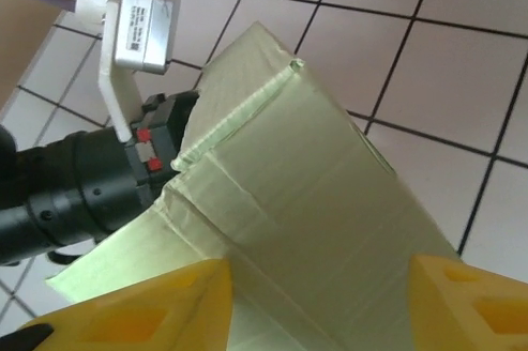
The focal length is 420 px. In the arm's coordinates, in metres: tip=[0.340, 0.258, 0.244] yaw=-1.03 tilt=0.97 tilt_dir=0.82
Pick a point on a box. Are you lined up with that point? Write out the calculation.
Box: at (308, 204)
Spot straight below the gripper: (326, 281)
Offset right in the picture: about 0.001 m
Offset up in the picture: about 0.015 m
Picture right, in the arm's axes = (cos(yaw), sin(yaw)) = (cos(-1.03), sin(-1.03)) = (0.515, -0.857)
Picture up, in the arm's axes = (-sin(yaw), cos(yaw)) = (0.857, 0.515)
Move = offset right * picture right + offset up * picture up = 0.001 * (0.515, -0.857) + 0.015 * (0.857, 0.515) = (0.013, 0.007) m
Target = tip + move = (0.340, 0.258) + (0.013, 0.007) = (0.353, 0.265) m
Length of the move = sqrt(0.013^2 + 0.007^2) = 0.015 m
Lined up (within 0.02 m)? 0.015 < 0.02, so yes
